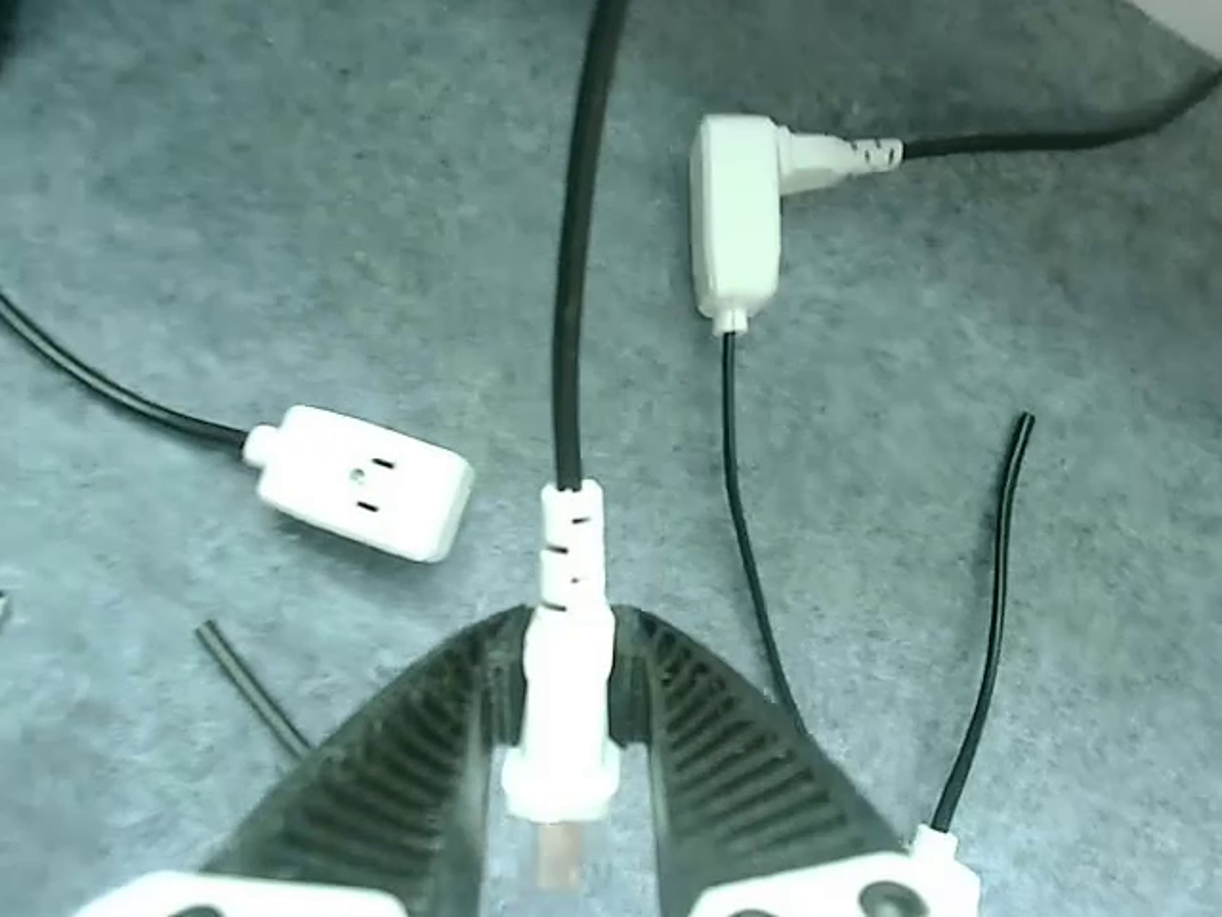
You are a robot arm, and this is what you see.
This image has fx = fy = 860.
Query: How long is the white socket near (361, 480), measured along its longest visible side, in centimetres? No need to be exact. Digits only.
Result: 6
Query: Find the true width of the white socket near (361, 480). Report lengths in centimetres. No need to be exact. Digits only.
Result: 3
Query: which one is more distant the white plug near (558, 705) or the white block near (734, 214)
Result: white block
